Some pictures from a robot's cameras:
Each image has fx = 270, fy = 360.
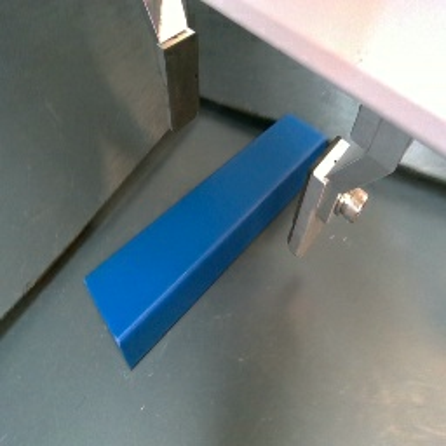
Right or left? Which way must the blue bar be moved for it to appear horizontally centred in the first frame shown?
Right
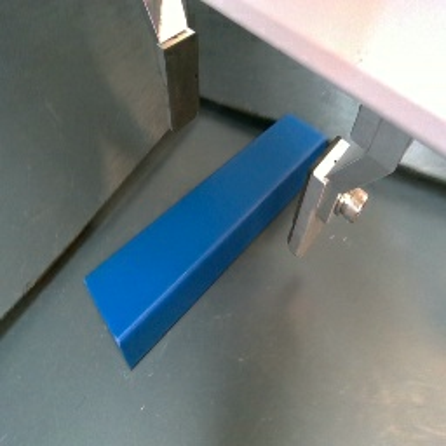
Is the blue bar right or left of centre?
Left
